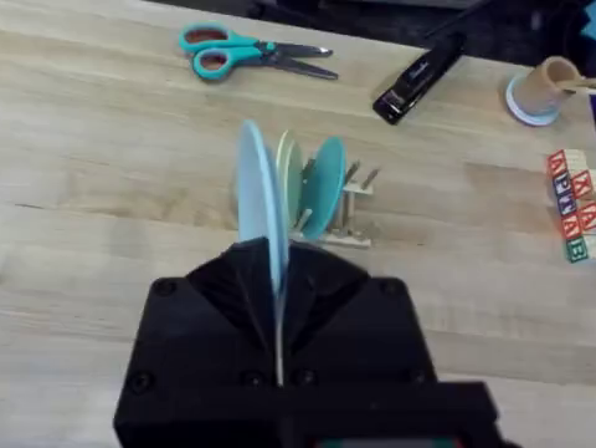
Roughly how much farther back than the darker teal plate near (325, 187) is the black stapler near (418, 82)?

4.2in

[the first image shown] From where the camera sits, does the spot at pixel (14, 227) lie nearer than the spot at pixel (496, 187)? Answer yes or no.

yes

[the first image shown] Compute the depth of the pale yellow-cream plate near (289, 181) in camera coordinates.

18.0in

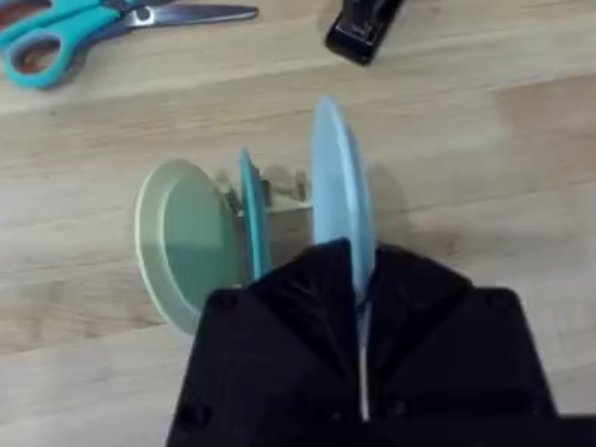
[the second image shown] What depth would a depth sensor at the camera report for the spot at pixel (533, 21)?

18.0in

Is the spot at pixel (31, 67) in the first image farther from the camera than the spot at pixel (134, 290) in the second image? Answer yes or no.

yes

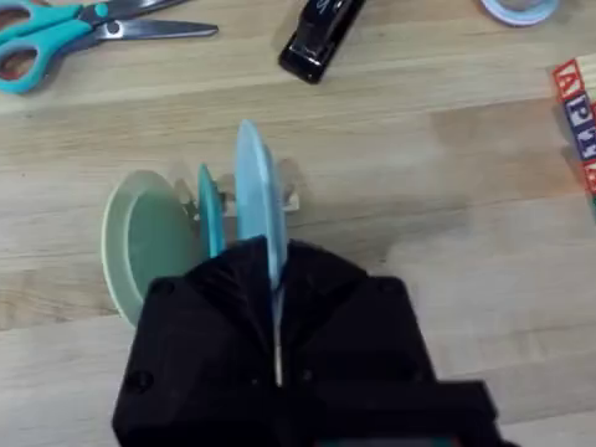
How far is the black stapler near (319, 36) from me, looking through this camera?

14.4in

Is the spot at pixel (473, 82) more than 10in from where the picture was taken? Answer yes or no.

yes

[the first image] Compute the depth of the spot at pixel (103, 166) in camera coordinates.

20.5in

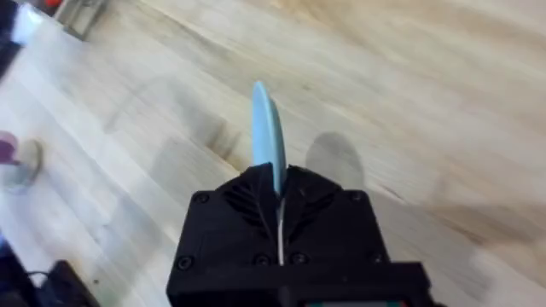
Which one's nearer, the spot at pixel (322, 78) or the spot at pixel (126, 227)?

the spot at pixel (322, 78)

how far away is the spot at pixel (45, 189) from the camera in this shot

22.2in

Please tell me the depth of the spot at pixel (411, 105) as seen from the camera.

14.5in

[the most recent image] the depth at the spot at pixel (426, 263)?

13.1in

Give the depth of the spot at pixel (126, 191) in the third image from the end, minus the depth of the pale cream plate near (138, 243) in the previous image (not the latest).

6.4in

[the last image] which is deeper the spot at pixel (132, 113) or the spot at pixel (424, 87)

the spot at pixel (132, 113)

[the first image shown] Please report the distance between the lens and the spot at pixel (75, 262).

18.9in

